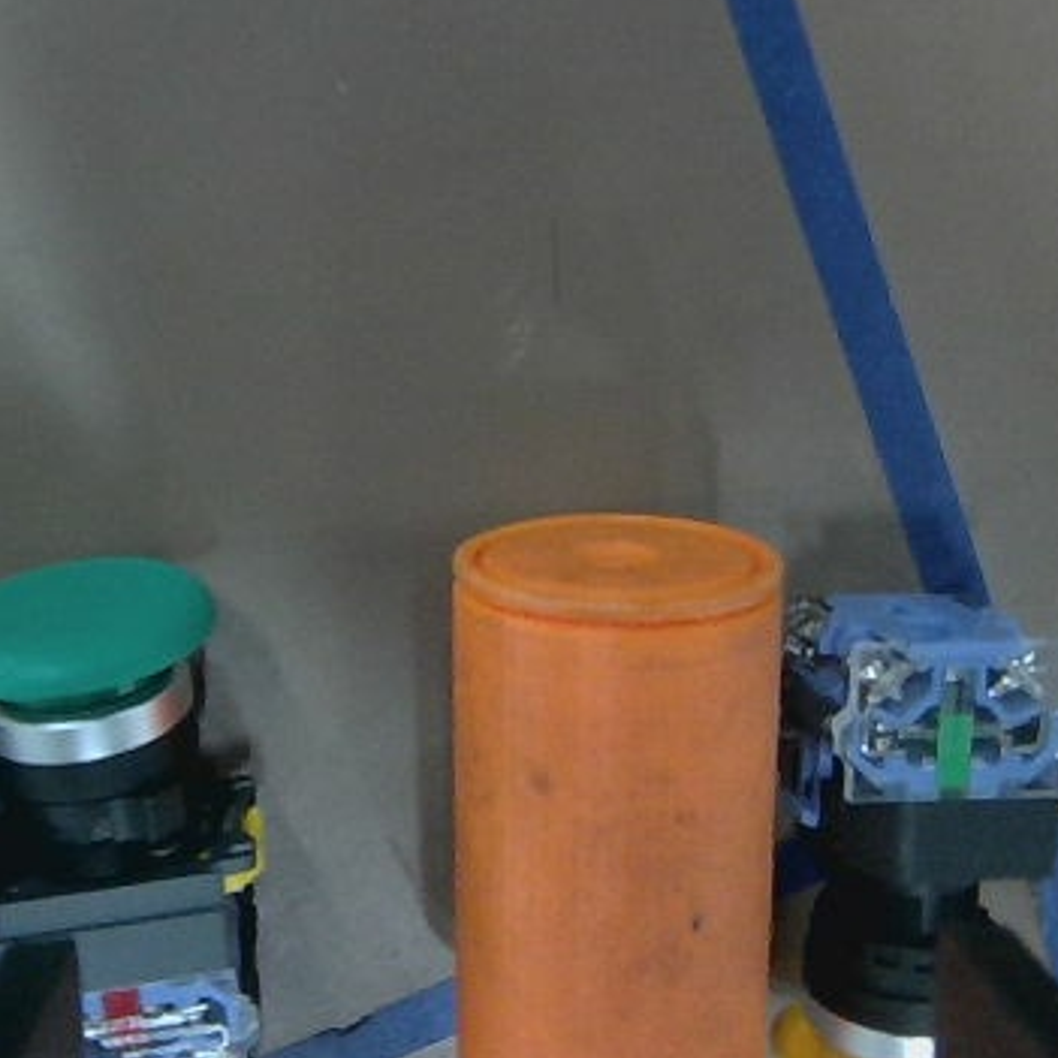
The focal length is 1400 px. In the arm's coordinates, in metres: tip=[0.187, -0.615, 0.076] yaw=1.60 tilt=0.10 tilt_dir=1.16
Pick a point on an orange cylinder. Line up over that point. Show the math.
Orange cylinder: pixel (613, 833)
Going straight down, the gripper lands at: (448, 816)
Error right in the picture ≈ 0.021 m
Error up in the picture ≈ 0.002 m
Picture right, in the arm's axes = (cos(yaw), sin(yaw)) = (cos(1.60), sin(1.60)) = (-0.029, 1.000)
Picture up, in the arm's axes = (-sin(yaw), cos(yaw)) = (-1.000, -0.029)
Move = error right × picture right + error up × picture up = 0.021 × (-0.029, 1.000) + 0.002 × (-1.000, -0.029) = (-0.003, 0.021) m
Target = tip + move = (0.187, -0.615) + (-0.003, 0.021) = (0.184, -0.594) m
Length of the move = √((-0.003)² + 0.021²) = 0.021 m
Lined up to begin with (within 0.02 m)? 0.021 ≥ 0.02, so no
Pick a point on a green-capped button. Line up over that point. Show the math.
Green-capped button: pixel (73, 637)
Going straight down, the gripper lands at: (448, 816)
Error right in the picture ≈ -0.051 m
Error up in the picture ≈ 0.031 m
Picture right, in the arm's axes = (cos(yaw), sin(yaw)) = (cos(1.60), sin(1.60)) = (-0.029, 1.000)
Picture up, in the arm's axes = (-sin(yaw), cos(yaw)) = (-1.000, -0.029)
Move = error right × picture right + error up × picture up = -0.051 × (-0.029, 1.000) + 0.031 × (-1.000, -0.029) = (-0.030, -0.052) m
Target = tip + move = (0.187, -0.615) + (-0.030, -0.052) = (0.157, -0.667) m
Length of the move = √((-0.030)² + (-0.052)²) = 0.060 m
Lined up to begin with (within 0.02 m)? 0.060 ≥ 0.02, so no
